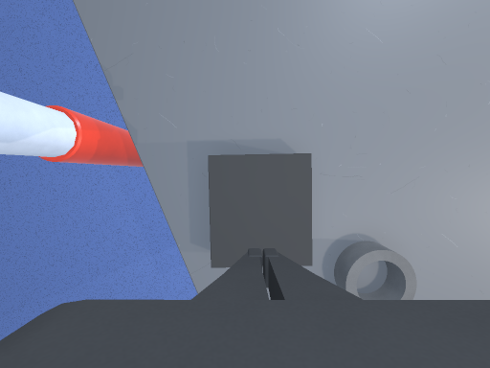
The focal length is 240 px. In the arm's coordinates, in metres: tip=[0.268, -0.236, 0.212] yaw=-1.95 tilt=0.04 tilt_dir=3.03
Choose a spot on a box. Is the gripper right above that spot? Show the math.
Box: at (260, 206)
Spot straight below the gripper: (251, 212)
Error right in the image ≈ 0.013 m
Error up in the image ≈ 0.008 m
Image right, in the arm's axes = (cos(yaw), sin(yaw)) = (cos(-1.95), sin(-1.95)) = (-0.370, -0.929)
Image up, in the arm's axes = (-sin(yaw), cos(yaw)) = (0.929, -0.370)
Move = error right · image right + error up · image up = 0.013 · (-0.370, -0.929) + 0.008 · (0.929, -0.370) = (0.003, -0.015) m
Goal = tip + move = (0.268, -0.236) + (0.003, -0.015) = (0.271, -0.251) m
Length of the move = √(0.003² + (-0.015)²) = 0.015 m
Lined up (within 0.02 m)? 0.015 < 0.02, so yes
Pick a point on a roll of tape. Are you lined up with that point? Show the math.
Roll of tape: at (368, 253)
Spot straight below the gripper: (251, 212)
Error right in the image ≈ 0.179 m
Error up in the image ≈ -0.065 m
Image right, in the arm's axes = (cos(yaw), sin(yaw)) = (cos(-1.95), sin(-1.95)) = (-0.370, -0.929)
Image up, in the arm's axes = (-sin(yaw), cos(yaw)) = (0.929, -0.370)
Move = error right · image right + error up · image up = 0.179 · (-0.370, -0.929) + (-0.065) · (0.929, -0.370) = (-0.127, -0.142) m
Goal = tip + move = (0.268, -0.236) + (-0.127, -0.142) = (0.141, -0.378) m
Length of the move = √((-0.127)² + (-0.142)²) = 0.191 m
Lined up (within 0.02 m)? 0.191 ≥ 0.02, so no
